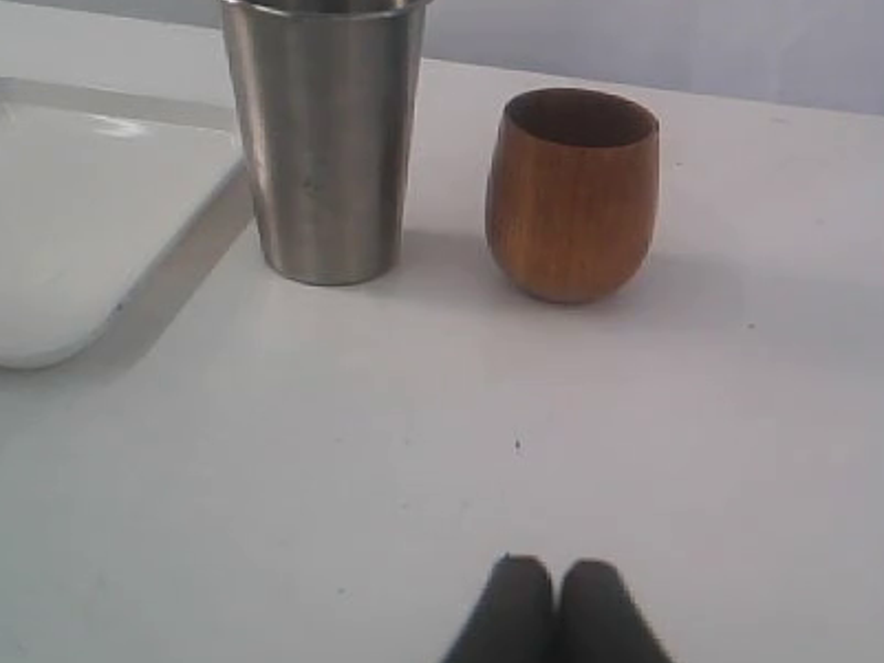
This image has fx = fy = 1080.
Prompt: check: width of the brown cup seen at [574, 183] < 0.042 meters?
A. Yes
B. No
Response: B

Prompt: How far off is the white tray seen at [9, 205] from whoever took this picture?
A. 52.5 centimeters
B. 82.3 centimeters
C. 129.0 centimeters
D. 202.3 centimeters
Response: A

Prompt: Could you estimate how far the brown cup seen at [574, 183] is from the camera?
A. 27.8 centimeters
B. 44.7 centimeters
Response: B

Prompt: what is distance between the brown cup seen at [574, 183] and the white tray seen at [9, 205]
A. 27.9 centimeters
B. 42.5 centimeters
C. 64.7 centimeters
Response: A

